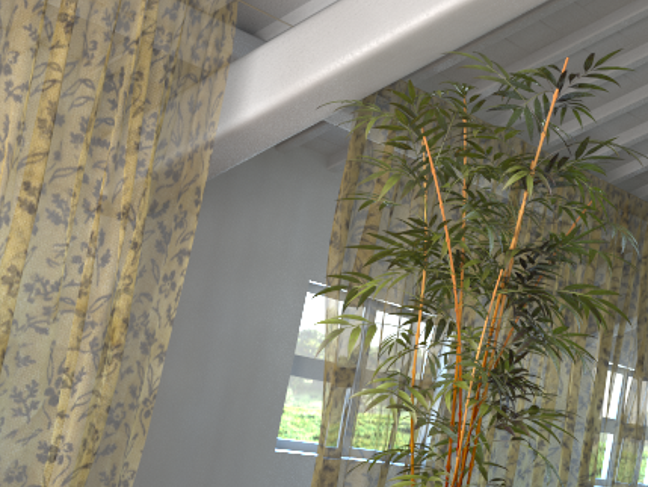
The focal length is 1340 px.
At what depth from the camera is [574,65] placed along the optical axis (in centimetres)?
686

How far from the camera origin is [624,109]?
7.28 metres

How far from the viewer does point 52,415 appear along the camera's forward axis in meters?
9.59

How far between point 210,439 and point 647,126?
9.94 ft

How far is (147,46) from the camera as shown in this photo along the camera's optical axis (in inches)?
650

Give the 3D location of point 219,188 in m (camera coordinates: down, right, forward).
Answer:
(-0.28, -0.52, 6.82)

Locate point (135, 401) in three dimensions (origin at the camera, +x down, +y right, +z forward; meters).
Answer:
(1.10, -1.31, 9.65)

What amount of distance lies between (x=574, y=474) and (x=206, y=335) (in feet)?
19.8

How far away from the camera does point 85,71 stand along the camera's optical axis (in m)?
10.3

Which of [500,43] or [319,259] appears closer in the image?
[500,43]

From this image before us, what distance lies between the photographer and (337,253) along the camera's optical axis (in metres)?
13.0

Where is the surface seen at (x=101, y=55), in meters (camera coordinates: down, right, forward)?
(-1.43, -1.67, 10.26)

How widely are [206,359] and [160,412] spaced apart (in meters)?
0.37

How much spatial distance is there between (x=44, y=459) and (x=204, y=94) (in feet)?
9.23

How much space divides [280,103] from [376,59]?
1.56 ft

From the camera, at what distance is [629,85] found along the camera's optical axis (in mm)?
7162

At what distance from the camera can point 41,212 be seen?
30.8ft

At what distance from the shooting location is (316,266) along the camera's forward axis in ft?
24.3

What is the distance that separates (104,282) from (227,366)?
9.24 feet
